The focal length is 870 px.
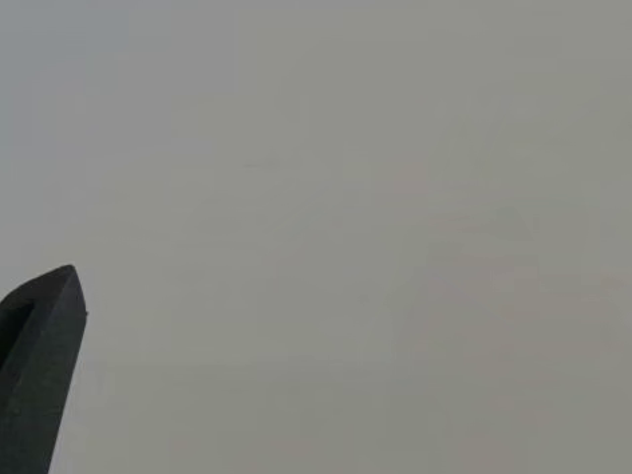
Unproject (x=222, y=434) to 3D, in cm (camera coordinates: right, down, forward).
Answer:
(-2.5, 5.3, 22.6)

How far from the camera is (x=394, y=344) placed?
253mm

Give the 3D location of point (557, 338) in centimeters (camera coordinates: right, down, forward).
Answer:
(7.3, 3.1, 25.5)

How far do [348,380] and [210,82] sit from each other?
19.0 centimetres

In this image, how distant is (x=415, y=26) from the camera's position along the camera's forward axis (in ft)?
1.434

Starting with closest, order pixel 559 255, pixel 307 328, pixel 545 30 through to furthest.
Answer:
pixel 307 328, pixel 559 255, pixel 545 30

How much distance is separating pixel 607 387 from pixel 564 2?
28.3 cm

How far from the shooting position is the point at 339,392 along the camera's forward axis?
23.8 centimetres

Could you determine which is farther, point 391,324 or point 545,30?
point 545,30

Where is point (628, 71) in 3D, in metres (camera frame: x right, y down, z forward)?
(0.144, -0.075, 0.399)

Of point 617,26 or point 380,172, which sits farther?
point 617,26

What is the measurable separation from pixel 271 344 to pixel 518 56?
224 mm

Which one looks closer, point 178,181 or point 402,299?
point 402,299

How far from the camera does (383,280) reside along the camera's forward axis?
0.912ft

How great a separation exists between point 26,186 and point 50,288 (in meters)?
0.222

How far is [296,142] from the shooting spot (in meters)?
0.348

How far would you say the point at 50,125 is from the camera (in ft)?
1.179

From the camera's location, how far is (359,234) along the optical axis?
0.976 feet

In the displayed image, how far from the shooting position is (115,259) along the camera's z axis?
0.945ft

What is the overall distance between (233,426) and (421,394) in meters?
0.053

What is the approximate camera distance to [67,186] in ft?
1.059

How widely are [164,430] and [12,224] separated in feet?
0.374

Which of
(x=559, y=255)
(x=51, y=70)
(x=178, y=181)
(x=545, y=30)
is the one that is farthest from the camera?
(x=545, y=30)
